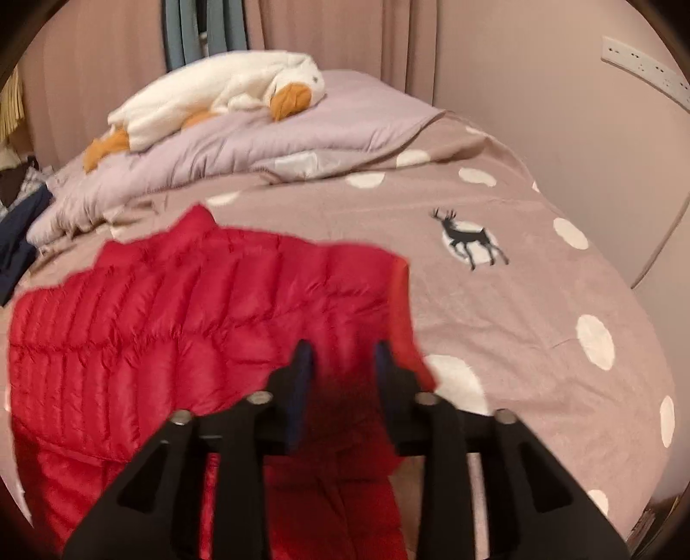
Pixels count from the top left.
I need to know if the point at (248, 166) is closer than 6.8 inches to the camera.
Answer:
No.
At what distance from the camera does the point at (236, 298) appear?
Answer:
Looks like 19 centimeters.
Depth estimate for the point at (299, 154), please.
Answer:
About 37 centimeters.
